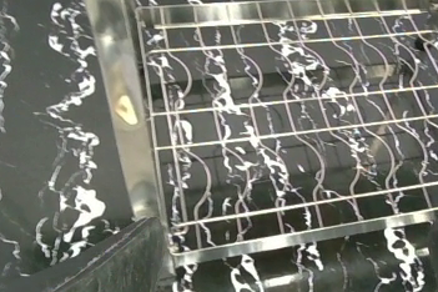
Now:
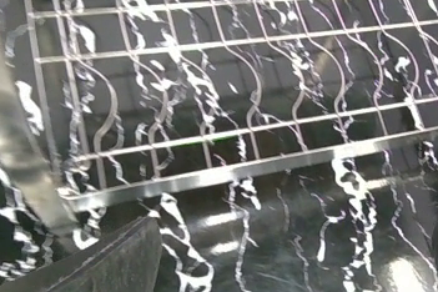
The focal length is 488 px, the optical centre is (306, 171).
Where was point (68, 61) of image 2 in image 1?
[174, 149]
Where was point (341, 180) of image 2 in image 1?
[392, 246]
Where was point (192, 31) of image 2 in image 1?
[268, 122]
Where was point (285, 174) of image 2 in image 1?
[344, 240]
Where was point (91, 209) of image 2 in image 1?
[186, 265]
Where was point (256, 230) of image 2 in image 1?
[319, 288]
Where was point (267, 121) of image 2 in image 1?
[329, 196]
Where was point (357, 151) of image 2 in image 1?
[406, 221]
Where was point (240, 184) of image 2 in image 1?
[306, 248]
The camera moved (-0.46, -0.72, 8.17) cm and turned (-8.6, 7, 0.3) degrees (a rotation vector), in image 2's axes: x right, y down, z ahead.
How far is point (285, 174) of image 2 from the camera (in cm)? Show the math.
Same point in image 1: (344, 240)
Lens distortion: small
Without the rotation = (344, 240) rotated by (8.6, -7, -0.3) degrees = (284, 166)
Parallax in y = 166 - 174 = -8 px, too small to triangulate
Depth ~ 43.2 cm
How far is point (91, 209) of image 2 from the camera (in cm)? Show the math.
Same point in image 1: (186, 265)
Lens distortion: small
Without the rotation = (186, 265) rotated by (8.6, -7, -0.3) degrees = (124, 193)
Parallax in x = 124 - 91 = 33 px
Pixels from centre = 124 - 306 = -182 px
Depth = (focal length * move right - pixels from centre * move ahead) / parallax = (488 * (-0.46) - (-182) * 8.17) / 33 = (-224.48 - (-1486.94)) / 33 = 1262.46 / 33 = 38.3 cm
